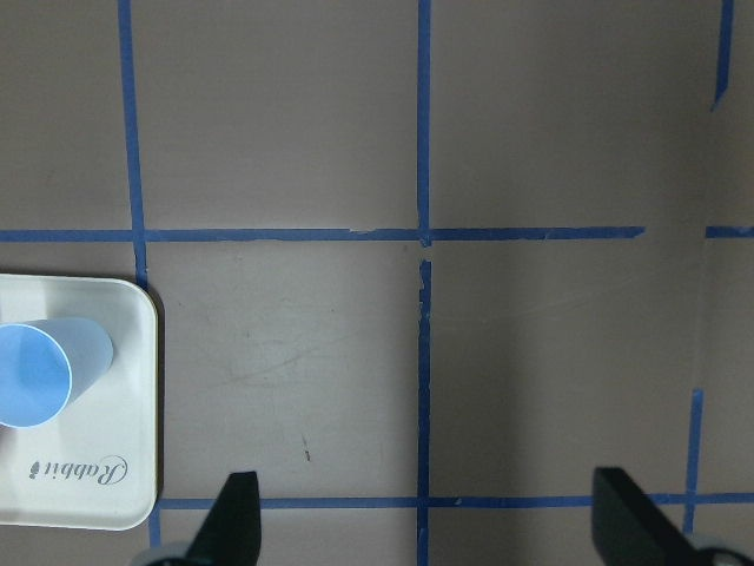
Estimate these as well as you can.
Which direction, left or right, aligns the end effector with the tray located at (131, 473)? Tell me briefly. That's left.
What is the remaining forward travel for the fingers to reach the tray located at (131, 473), in centimeters? Tell me briefly. 30.6 cm along the approach axis.
